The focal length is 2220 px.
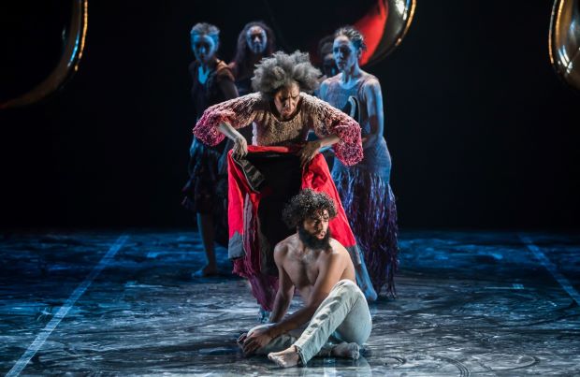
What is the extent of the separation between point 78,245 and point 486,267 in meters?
3.88

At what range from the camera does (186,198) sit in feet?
51.0

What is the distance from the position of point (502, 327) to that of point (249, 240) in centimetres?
143

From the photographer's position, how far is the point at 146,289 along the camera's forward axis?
14.2m

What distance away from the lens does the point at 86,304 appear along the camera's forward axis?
1302cm

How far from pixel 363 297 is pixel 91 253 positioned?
7.77 metres

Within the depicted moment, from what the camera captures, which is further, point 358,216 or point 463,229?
point 463,229

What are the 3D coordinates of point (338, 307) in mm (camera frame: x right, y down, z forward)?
(210, 518, 9683)

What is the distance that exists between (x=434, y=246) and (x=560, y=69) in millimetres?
4772

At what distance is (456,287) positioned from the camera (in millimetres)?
14355

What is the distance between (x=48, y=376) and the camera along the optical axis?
9482mm

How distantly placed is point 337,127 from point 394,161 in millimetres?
9047

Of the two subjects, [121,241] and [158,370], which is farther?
[121,241]

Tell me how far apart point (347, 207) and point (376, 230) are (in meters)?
0.27

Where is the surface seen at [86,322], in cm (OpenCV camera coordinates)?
(-109, 72, 1192)

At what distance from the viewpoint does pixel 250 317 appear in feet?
40.3

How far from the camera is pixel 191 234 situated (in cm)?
2016

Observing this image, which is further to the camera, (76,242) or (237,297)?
(76,242)

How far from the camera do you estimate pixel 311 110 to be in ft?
37.1

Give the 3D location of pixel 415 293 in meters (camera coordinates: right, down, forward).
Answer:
(0.79, 0.66, 14.00)

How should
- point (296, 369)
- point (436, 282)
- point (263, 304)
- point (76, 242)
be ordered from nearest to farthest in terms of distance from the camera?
point (296, 369), point (263, 304), point (436, 282), point (76, 242)

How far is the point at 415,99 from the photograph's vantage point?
2026cm

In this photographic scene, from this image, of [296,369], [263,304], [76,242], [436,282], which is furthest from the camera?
[76,242]
